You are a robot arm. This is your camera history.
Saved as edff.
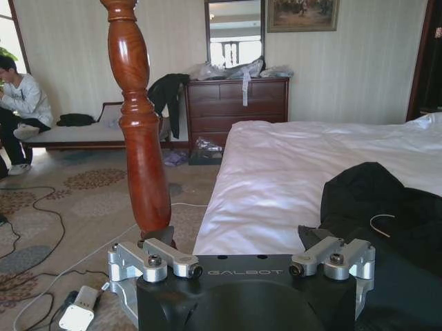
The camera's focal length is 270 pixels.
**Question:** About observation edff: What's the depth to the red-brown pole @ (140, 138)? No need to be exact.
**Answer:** 0.6 m

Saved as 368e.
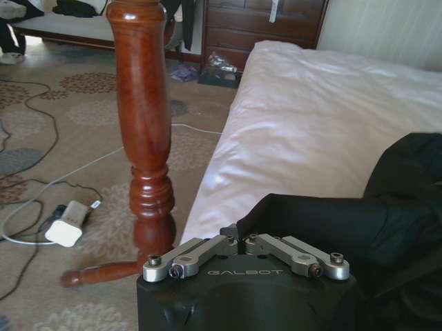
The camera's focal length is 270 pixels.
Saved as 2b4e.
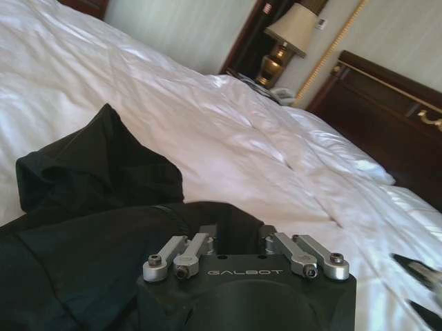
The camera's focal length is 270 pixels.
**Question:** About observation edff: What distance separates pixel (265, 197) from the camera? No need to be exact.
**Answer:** 0.7 m

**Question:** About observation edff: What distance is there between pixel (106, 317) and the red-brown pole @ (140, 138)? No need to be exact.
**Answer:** 0.9 m

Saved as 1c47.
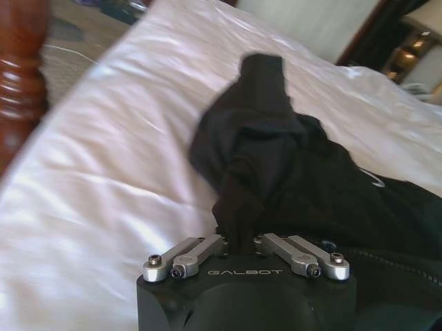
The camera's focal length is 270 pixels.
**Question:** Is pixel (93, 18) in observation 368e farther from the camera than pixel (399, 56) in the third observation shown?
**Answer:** Yep

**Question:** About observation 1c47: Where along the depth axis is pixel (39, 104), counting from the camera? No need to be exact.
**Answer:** 0.5 m

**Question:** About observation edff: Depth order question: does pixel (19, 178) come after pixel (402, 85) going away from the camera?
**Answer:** Nope

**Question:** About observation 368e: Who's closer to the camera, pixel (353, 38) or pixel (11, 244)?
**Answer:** Pixel (11, 244)

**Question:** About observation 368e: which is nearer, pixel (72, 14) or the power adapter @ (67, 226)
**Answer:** The power adapter @ (67, 226)

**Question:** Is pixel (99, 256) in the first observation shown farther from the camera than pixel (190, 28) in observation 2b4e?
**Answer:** Nope

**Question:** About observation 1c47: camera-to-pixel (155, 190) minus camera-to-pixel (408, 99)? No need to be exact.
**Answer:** -1.1 m

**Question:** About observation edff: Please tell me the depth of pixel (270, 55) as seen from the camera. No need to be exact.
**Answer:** 3.3 m

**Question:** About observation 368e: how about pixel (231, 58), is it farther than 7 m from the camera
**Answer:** Nope

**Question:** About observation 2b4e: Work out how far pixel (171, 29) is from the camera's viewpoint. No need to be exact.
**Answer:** 3.2 m

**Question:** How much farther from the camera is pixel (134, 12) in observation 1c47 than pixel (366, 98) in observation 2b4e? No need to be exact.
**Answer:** 0.5 m

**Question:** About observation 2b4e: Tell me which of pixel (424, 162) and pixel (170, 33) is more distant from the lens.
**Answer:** Pixel (170, 33)

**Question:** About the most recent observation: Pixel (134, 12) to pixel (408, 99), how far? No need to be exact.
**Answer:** 2.3 m

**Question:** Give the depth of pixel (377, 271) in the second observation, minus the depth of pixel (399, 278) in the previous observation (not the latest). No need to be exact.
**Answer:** -0.4 m

